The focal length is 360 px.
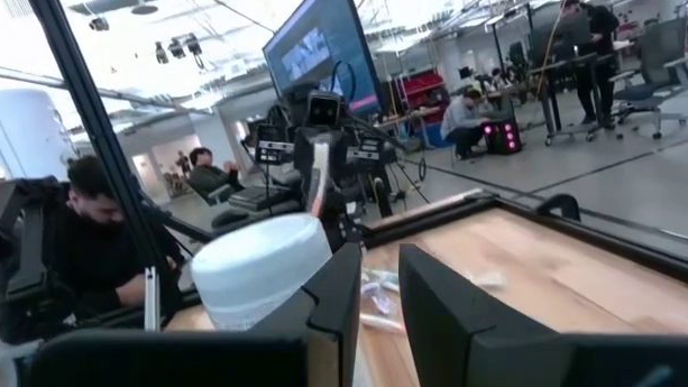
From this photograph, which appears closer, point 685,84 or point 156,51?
point 685,84

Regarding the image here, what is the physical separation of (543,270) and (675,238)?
2144 millimetres

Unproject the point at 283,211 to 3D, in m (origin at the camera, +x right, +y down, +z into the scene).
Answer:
(-0.195, 0.058, 1.175)

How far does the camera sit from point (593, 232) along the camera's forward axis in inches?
21.08

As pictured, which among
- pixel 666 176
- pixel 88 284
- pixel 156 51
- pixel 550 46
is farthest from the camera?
pixel 156 51

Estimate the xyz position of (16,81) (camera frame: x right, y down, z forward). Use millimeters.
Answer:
(-3140, -1075, 3476)

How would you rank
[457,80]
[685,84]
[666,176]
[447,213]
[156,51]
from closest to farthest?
[447,213] < [666,176] < [685,84] < [156,51] < [457,80]

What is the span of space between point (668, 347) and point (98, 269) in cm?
149.9

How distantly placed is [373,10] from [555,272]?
5.281 meters

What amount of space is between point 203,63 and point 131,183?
472.3cm

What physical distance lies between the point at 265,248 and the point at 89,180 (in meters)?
1.257

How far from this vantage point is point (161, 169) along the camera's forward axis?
4.877 metres

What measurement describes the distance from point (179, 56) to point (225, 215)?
4.472 meters

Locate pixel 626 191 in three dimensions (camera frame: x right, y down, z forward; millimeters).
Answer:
(2151, -17, 2743)

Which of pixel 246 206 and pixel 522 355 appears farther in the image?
pixel 246 206

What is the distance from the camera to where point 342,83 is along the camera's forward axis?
1174mm

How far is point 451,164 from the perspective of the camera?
516.3 cm

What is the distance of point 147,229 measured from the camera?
0.724 meters

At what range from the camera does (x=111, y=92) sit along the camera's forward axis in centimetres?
465.7

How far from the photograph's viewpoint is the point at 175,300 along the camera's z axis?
763mm

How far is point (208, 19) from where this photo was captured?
15.731ft

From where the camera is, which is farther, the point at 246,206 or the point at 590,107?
the point at 590,107

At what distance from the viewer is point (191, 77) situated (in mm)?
4854
